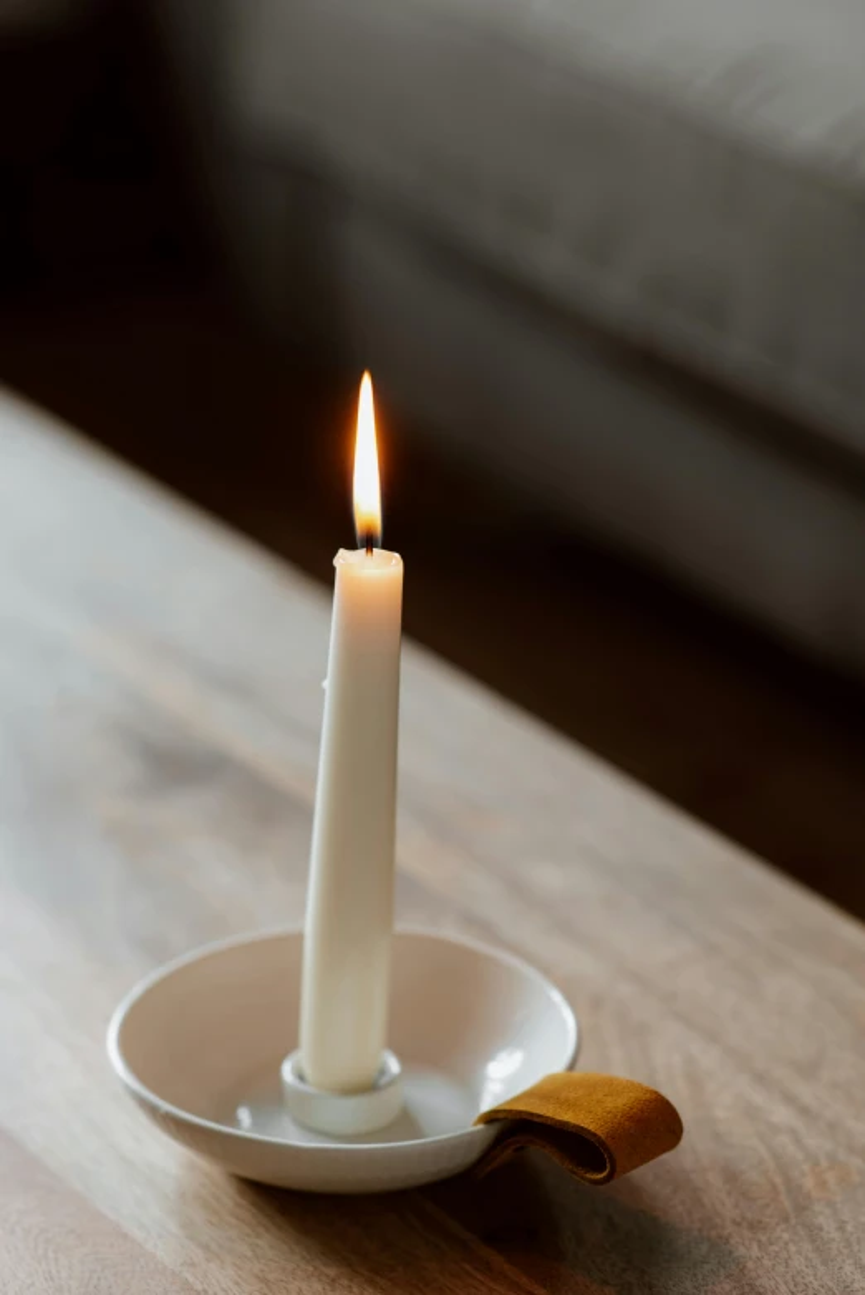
**Question:** Check whether the width of the leather loop handle at (585, 1125) is under 1 centimetre.
**Answer:** no

**Question:** Before I go further, how long is the shallow ceramic dish at (251, 1030) (centimeters)? No need to be exact.
**Answer:** ~12 centimetres

**Question:** Tell me the actual length of the lit candle at (355, 800). In centimeters, please. No need to be exact.
**Answer:** ~18 centimetres

**Question:** How wide must the gripper open to fit around the candle base at (343, 1103) (centimeters)? No need to be exact.
**Answer:** ~3 centimetres

**Question:** What's the span of the candle flame at (367, 472) along its longest direction (centimeters)? No need to be exact.
**Answer:** ~4 centimetres

**Question:** How wide does the lit candle at (355, 800) measure (centimeters)? No need to be exact.
**Answer:** ~2 centimetres

